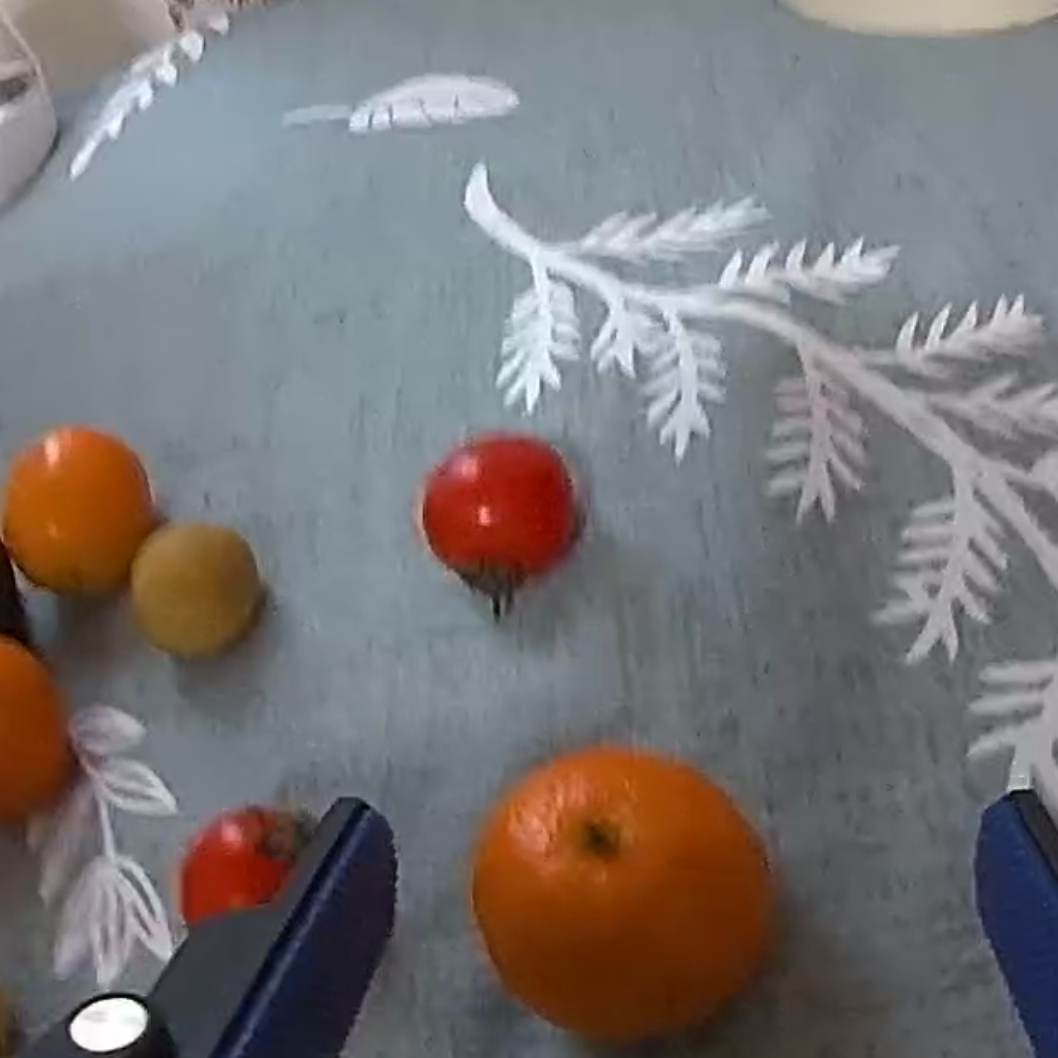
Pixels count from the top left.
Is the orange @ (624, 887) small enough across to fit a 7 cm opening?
yes
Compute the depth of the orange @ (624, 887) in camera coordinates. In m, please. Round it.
0.12 m
